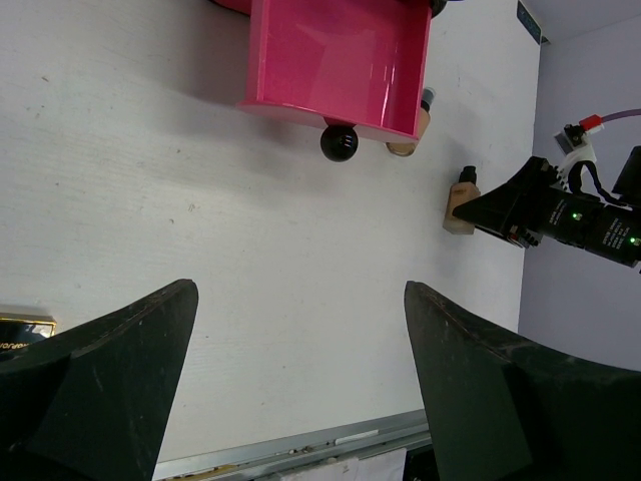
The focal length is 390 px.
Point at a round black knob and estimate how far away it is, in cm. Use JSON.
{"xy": [339, 139], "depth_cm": 30.5}
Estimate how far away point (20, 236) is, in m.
0.246
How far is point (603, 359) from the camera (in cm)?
67.1
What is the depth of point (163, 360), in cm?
12.0
